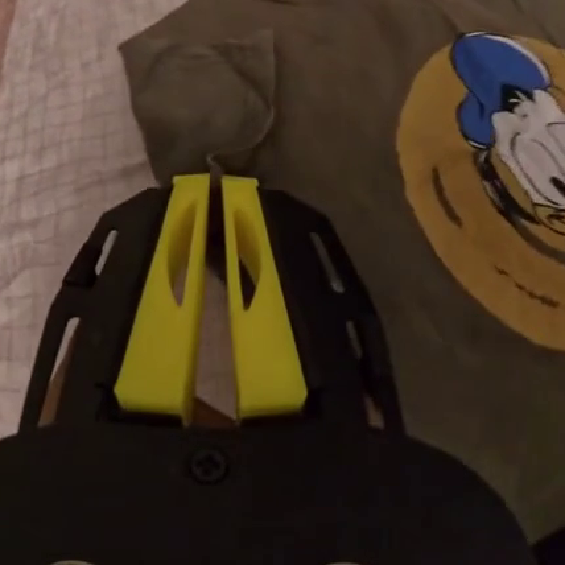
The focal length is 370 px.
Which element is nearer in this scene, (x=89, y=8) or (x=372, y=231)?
(x=372, y=231)

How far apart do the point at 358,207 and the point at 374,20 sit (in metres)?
0.277

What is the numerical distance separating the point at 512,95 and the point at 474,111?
68mm

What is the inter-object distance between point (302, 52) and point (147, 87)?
20.7 centimetres

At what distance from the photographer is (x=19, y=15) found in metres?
0.449

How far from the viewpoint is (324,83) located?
0.400 metres

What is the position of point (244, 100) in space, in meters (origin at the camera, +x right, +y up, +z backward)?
(-0.040, 0.207, -0.390)

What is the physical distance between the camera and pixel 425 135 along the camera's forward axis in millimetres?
382

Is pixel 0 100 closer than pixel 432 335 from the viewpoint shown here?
No

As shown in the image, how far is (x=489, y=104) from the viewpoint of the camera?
1.257ft

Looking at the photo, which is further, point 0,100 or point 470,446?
point 0,100

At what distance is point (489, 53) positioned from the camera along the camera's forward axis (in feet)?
1.295

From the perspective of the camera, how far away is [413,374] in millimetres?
337

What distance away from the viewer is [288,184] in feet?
1.235

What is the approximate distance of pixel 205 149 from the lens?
37.0 centimetres

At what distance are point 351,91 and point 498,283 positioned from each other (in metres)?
0.267

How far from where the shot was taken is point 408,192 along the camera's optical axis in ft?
1.216

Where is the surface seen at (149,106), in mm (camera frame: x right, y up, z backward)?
(-156, 205, -383)

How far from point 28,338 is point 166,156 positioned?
10.20 inches

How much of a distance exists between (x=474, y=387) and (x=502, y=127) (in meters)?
0.286

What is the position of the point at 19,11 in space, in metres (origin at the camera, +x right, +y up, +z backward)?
(-0.497, 0.491, -0.450)
